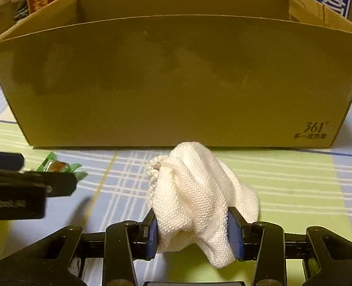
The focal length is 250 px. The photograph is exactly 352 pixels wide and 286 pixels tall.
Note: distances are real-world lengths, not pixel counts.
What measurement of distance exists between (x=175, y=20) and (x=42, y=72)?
12.0cm

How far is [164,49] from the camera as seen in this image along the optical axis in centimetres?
17.5

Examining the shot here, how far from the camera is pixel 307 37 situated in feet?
0.521

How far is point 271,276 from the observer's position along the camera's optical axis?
59 millimetres

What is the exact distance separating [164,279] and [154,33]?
171 millimetres

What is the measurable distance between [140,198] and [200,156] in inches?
3.64

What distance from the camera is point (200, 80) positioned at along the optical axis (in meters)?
0.192

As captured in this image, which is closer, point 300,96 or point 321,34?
point 321,34

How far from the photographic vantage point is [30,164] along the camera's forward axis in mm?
245

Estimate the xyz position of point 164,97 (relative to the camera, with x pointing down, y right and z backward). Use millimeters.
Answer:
(-37, -10, -206)

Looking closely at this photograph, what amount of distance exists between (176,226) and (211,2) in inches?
13.04

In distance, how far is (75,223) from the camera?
0.192 m

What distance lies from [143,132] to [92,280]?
5.39 inches

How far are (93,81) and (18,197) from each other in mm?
109

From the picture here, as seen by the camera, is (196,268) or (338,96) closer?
(196,268)

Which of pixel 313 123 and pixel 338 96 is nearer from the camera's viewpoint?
pixel 338 96

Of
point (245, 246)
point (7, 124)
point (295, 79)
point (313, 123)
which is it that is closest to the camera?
point (245, 246)

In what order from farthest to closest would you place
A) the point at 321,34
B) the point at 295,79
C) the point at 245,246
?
the point at 295,79 > the point at 321,34 > the point at 245,246

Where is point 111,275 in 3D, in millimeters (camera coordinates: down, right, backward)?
(36, -18, -62)

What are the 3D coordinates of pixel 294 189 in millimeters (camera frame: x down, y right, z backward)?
(42, 105, -208)

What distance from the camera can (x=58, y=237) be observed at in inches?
3.17

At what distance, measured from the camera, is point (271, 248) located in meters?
0.073

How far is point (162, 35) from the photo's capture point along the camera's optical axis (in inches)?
6.60
